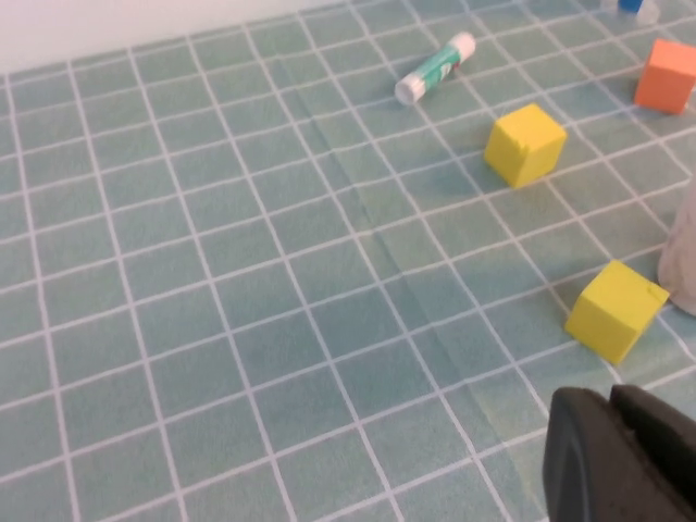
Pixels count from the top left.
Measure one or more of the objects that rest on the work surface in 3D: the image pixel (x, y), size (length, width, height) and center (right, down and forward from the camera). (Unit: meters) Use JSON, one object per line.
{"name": "yellow cube", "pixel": [612, 312], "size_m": [0.037, 0.036, 0.037], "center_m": [0.150, 0.031, 0.375]}

